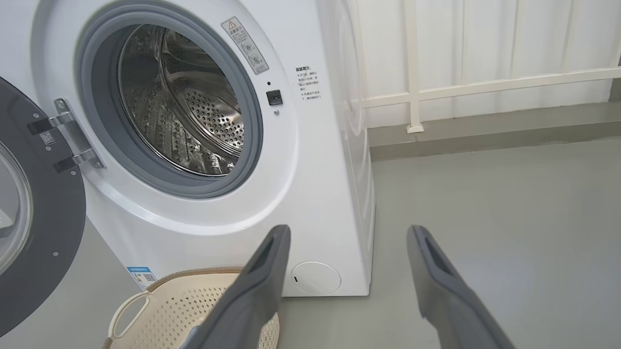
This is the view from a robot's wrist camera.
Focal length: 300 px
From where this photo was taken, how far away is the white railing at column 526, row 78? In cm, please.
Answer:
110.0 centimetres
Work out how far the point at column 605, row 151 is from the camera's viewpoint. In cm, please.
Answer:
93.3 centimetres
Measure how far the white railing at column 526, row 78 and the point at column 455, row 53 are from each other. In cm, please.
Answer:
29.6 centimetres
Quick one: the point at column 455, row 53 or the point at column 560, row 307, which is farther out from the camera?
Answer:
the point at column 455, row 53
